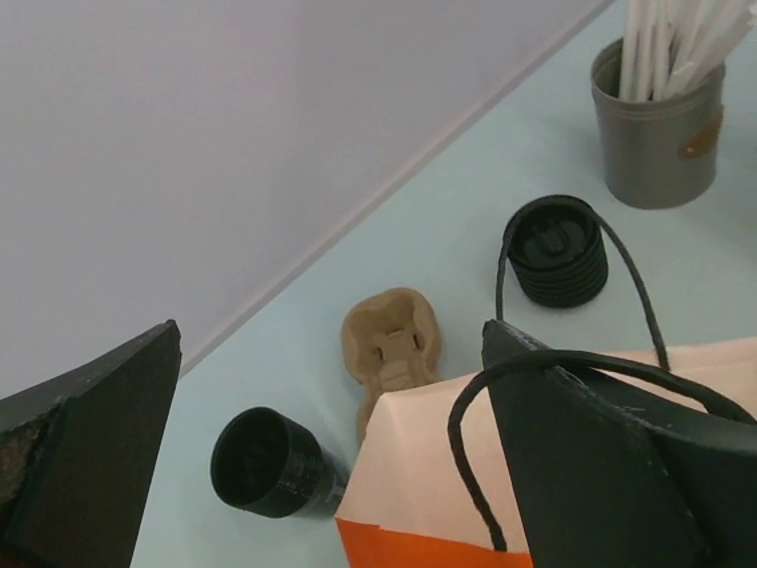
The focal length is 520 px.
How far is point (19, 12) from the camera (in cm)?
47.0
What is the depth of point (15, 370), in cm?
67.1
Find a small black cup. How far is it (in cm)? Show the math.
Pixel: (301, 483)
Endpoints: (264, 514), (294, 423)
Size in pixels = √((294 − 264)² + (514 − 423)²) = 96 px
True size ≈ 8.3 cm
Depth = focal length × true size / size in pixels = 520 × 8.3 / 96 = 45.0 cm
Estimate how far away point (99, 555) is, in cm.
9.8
